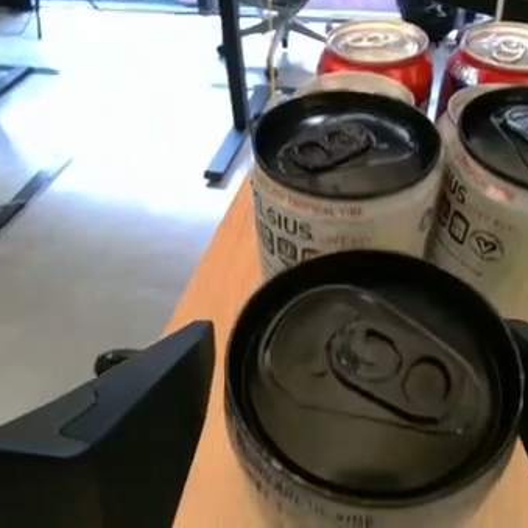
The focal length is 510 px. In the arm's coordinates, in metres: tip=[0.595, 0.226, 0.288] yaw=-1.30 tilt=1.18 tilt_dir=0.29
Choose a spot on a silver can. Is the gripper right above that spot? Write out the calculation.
Silver can: pixel (371, 380)
Where the gripper would land: (350, 340)
Error right in the image ~ 0.002 m
Error up in the image ~ -0.017 m
Image right, in the arm's axes = (cos(yaw), sin(yaw)) = (cos(-1.30), sin(-1.30)) = (0.267, -0.964)
Image up, in the arm's axes = (-sin(yaw), cos(yaw)) = (0.964, 0.267)
Move = error right * image right + error up * image up = 0.002 * (0.267, -0.964) + (-0.017) * (0.964, 0.267) = (-0.016, -0.006) m
Target = tip + move = (0.595, 0.226) + (-0.016, -0.006) = (0.579, 0.220) m
Distance to move = sqrt((-0.016)**2 + (-0.006)**2) = 0.017 m
Lined up (within 0.02 m)? 0.017 < 0.02, so yes
